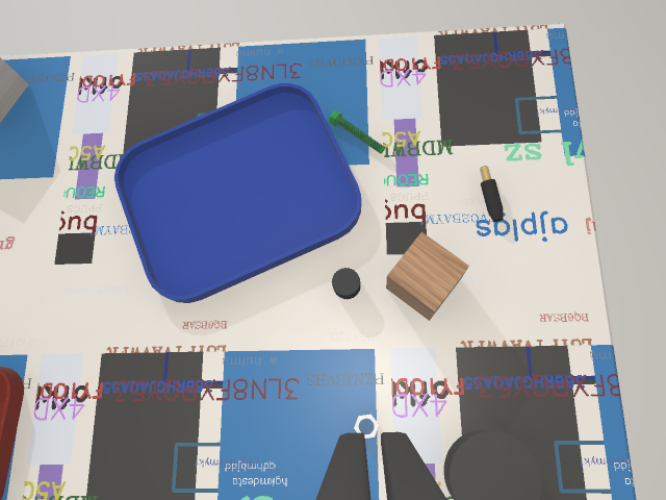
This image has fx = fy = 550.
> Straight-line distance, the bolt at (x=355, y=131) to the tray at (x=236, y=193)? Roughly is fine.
Roughly 9 cm.
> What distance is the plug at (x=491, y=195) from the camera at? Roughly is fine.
Roughly 35 cm.
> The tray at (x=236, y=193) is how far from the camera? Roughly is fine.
Roughly 37 cm.
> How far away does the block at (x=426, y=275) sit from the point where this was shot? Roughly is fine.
Roughly 32 cm.
